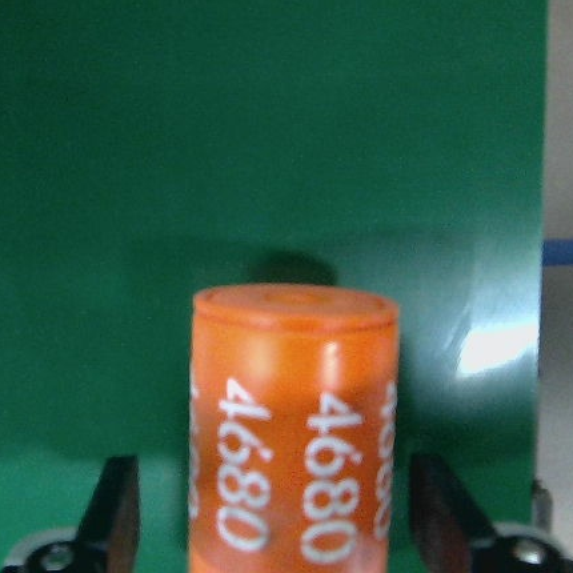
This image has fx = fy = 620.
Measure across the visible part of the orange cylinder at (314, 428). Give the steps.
Real size ≈ 4.6 cm
Edges: (189, 427), (394, 430)
Size in the image = √((394 - 189)² + (430 - 427)²) = 205 px
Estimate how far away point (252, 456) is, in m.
0.13
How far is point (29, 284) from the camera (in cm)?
15.3
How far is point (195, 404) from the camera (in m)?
0.14
